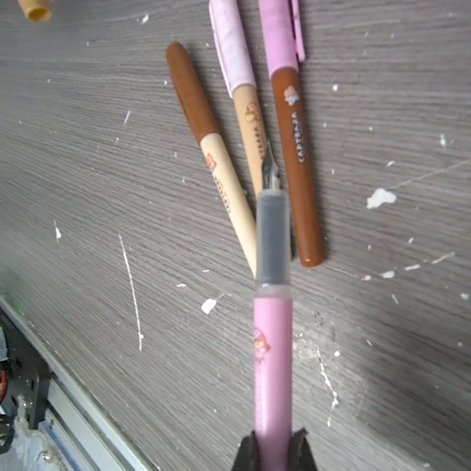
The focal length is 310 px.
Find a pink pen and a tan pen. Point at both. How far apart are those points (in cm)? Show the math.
Pink pen: at (276, 372), depth ≈ 8.8 cm
Tan pen: at (192, 98), depth ≈ 16.3 cm
Difference in the image plane ≈ 12.0 cm
Depth difference = 16.3 - 8.8 = 7.5 cm
Total distance = √(difference in the image plane² + depth difference²) = √(12.0² + 7.5²) = 14.2 cm
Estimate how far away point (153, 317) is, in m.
0.204
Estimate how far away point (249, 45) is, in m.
0.156
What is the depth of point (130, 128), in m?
0.213
